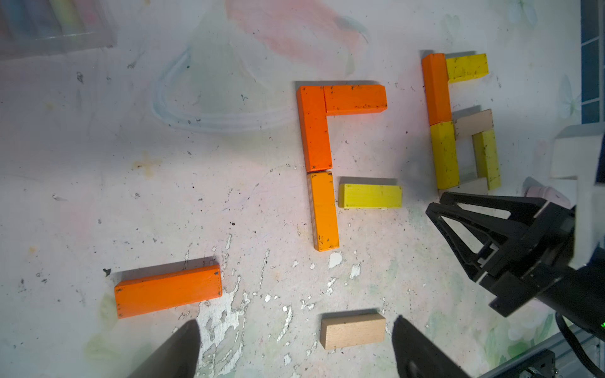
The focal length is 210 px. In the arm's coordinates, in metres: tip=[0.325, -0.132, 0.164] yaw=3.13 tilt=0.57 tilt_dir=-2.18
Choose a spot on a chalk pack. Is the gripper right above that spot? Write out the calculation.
Chalk pack: at (49, 26)
Spot straight below the gripper: (249, 250)
Gap right in the image ≈ -0.160 m
Gap up in the image ≈ 0.184 m
Image right, in the arm's axes = (cos(yaw), sin(yaw)) = (cos(3.13), sin(3.13)) = (-1.000, 0.012)
Image up, in the arm's axes = (-sin(yaw), cos(yaw)) = (-0.012, -1.000)
Move = gap right * image right + gap up * image up = -0.160 * (-1.000, 0.012) + 0.184 * (-0.012, -1.000) = (0.158, -0.186) m
Goal = tip + move = (0.325, -0.132) + (0.158, -0.186) = (0.483, -0.318) m
Distance to move = sqrt(0.158^2 + (-0.186)^2) = 0.244 m
Lined up (within 0.02 m)? 0.244 >= 0.02, so no
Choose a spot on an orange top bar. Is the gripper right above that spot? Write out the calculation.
Orange top bar: at (354, 99)
Spot straight below the gripper: (249, 250)
Gap right in the image ≈ 0.122 m
Gap up in the image ≈ 0.166 m
Image right, in the arm's axes = (cos(yaw), sin(yaw)) = (cos(3.13), sin(3.13)) = (-1.000, 0.012)
Image up, in the arm's axes = (-sin(yaw), cos(yaw)) = (-0.012, -1.000)
Move = gap right * image right + gap up * image up = 0.122 * (-1.000, 0.012) + 0.166 * (-0.012, -1.000) = (-0.124, -0.165) m
Goal = tip + move = (0.325, -0.132) + (-0.124, -0.165) = (0.201, -0.297) m
Distance to move = sqrt((-0.124)^2 + (-0.165)^2) = 0.206 m
Lined up (within 0.02 m)? 0.206 >= 0.02, so no
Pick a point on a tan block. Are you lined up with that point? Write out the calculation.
Tan block: at (352, 330)
Spot straight below the gripper: (249, 250)
Gap right in the image ≈ 0.125 m
Gap up in the image ≈ -0.102 m
Image right, in the arm's axes = (cos(yaw), sin(yaw)) = (cos(3.13), sin(3.13)) = (-1.000, 0.012)
Image up, in the arm's axes = (-sin(yaw), cos(yaw)) = (-0.012, -1.000)
Move = gap right * image right + gap up * image up = 0.125 * (-1.000, 0.012) + (-0.102) * (-0.012, -1.000) = (-0.124, 0.103) m
Goal = tip + move = (0.325, -0.132) + (-0.124, 0.103) = (0.201, -0.029) m
Distance to move = sqrt((-0.124)^2 + 0.103^2) = 0.161 m
Lined up (within 0.02 m)? 0.161 >= 0.02, so no
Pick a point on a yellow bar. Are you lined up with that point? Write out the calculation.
Yellow bar: at (370, 196)
Spot straight below the gripper: (249, 250)
Gap right in the image ≈ 0.150 m
Gap up in the image ≈ 0.056 m
Image right, in the arm's axes = (cos(yaw), sin(yaw)) = (cos(3.13), sin(3.13)) = (-1.000, 0.012)
Image up, in the arm's axes = (-sin(yaw), cos(yaw)) = (-0.012, -1.000)
Move = gap right * image right + gap up * image up = 0.150 * (-1.000, 0.012) + 0.056 * (-0.012, -1.000) = (-0.151, -0.054) m
Goal = tip + move = (0.325, -0.132) + (-0.151, -0.054) = (0.174, -0.186) m
Distance to move = sqrt((-0.151)^2 + (-0.054)^2) = 0.160 m
Lined up (within 0.02 m)? 0.160 >= 0.02, so no
